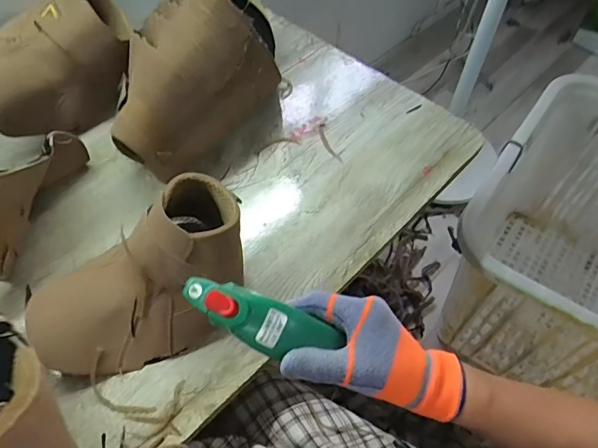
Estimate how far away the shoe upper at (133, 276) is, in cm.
48.4
